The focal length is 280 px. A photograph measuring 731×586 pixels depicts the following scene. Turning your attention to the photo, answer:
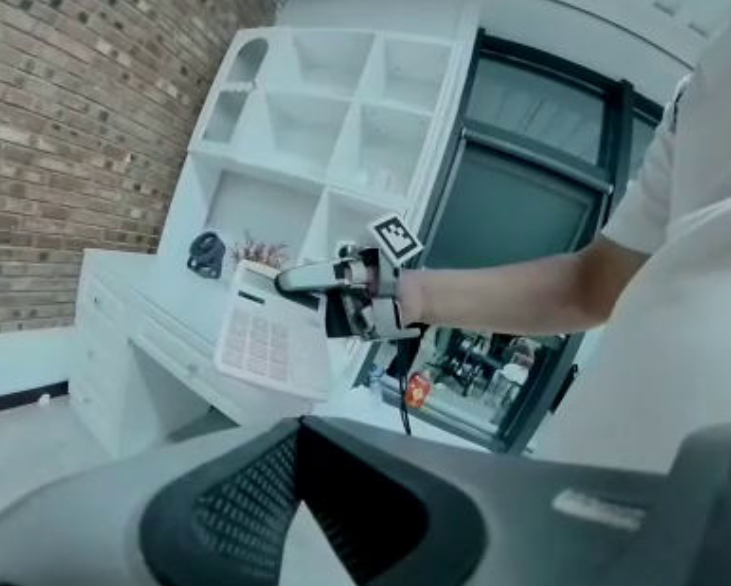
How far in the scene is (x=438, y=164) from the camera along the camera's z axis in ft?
4.16

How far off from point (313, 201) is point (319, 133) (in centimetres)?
32.4

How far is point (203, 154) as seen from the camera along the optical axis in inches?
40.68

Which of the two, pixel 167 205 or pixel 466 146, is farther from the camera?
pixel 466 146

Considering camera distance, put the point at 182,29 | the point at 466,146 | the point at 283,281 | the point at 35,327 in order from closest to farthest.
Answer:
the point at 283,281
the point at 35,327
the point at 182,29
the point at 466,146

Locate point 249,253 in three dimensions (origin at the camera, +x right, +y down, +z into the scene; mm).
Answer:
(-418, -146, 968)

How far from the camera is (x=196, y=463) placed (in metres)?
0.07

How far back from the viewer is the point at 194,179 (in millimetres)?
1118

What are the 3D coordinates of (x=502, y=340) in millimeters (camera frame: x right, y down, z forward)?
(776, 263, 1603)

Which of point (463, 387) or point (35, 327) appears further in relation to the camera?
point (463, 387)

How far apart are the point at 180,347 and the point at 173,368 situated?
0.07 meters

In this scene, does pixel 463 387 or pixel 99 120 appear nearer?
pixel 99 120

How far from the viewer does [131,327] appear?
0.68m

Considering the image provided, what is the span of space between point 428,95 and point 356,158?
0.44 metres

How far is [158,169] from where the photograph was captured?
1031 millimetres

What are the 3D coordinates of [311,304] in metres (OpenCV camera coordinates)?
(-0.065, 0.014, 0.344)

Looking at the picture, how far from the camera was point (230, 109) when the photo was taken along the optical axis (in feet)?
3.49

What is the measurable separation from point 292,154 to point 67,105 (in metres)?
0.96

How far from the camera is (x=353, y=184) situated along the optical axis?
93.5cm

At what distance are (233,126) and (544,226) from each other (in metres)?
1.69

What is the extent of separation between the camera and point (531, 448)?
57.42 inches

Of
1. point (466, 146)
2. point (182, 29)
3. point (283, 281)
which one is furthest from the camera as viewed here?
point (466, 146)

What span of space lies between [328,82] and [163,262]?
3.772 ft
